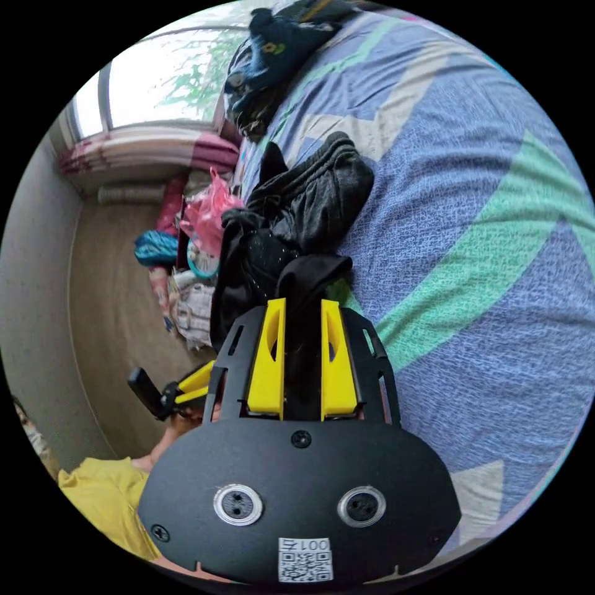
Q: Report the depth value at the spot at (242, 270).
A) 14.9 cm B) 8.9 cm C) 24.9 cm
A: C)
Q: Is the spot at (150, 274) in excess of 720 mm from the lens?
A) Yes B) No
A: A)
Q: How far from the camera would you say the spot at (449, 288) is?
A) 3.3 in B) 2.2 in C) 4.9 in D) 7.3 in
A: A)
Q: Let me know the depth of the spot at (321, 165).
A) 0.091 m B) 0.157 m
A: B)
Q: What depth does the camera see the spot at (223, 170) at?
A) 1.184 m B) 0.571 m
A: A)
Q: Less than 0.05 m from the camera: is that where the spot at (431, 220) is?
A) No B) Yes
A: A)
